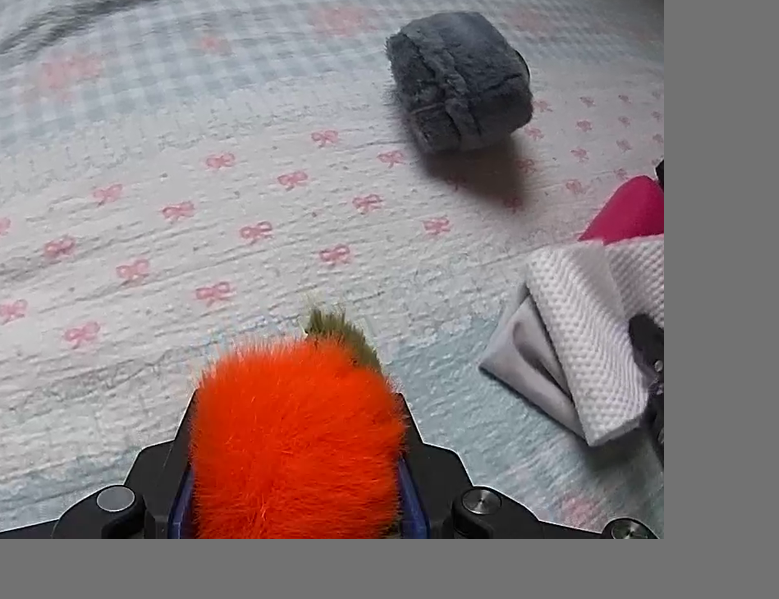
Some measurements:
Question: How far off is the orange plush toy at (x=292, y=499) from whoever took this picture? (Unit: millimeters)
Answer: about 84 mm

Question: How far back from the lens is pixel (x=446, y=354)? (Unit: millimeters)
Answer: about 244 mm

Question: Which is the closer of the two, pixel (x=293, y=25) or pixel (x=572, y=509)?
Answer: pixel (x=572, y=509)

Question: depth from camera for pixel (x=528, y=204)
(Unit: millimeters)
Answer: about 309 mm

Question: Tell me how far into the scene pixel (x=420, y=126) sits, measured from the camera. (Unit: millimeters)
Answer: about 293 mm

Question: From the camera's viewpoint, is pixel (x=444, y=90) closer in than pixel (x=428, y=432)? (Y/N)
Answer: N

